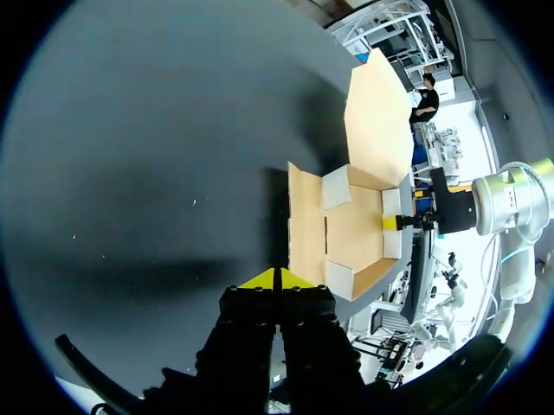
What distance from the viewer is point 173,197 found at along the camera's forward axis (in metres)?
0.113

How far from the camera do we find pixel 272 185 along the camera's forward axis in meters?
0.167

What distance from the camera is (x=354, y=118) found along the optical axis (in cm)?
16.4

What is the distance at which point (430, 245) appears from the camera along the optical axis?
3.682 feet

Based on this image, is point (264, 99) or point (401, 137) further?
point (401, 137)

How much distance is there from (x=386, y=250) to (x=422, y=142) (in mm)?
4532

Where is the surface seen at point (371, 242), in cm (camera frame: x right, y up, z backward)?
(16.2, -6.9, -28.3)

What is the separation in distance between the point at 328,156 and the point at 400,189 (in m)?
0.371

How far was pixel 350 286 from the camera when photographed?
0.547 feet

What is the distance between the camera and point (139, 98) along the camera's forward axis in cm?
9.4

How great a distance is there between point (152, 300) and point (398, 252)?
1.223 ft

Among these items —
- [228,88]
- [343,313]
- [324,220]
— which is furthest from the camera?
[343,313]

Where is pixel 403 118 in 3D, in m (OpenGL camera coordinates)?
(0.221, 0.148, -0.242)

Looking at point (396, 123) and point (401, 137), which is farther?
point (401, 137)

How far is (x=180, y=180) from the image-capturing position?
117 mm

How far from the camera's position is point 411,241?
54.4cm

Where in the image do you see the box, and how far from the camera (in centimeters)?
(351,226), 24.3 centimeters

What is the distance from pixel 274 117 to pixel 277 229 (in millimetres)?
115
